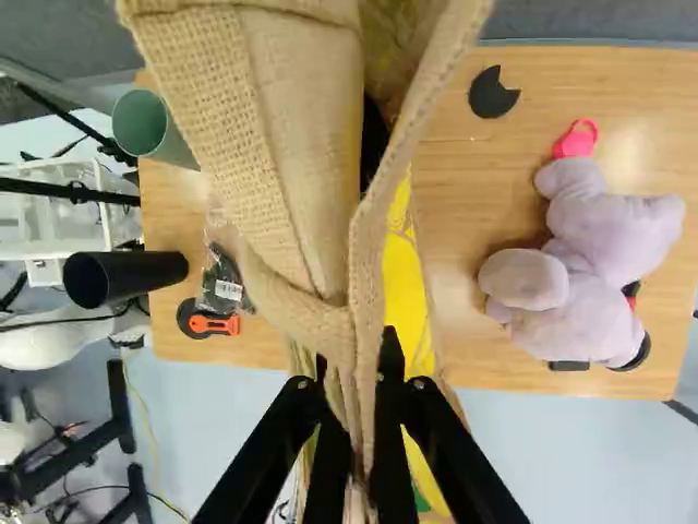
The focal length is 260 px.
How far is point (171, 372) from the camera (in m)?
1.447
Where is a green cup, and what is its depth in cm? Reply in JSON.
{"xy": [144, 128], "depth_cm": 37.9}
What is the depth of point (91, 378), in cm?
153.9
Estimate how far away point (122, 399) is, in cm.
148.0
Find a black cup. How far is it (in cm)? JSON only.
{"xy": [110, 286], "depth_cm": 38.4}
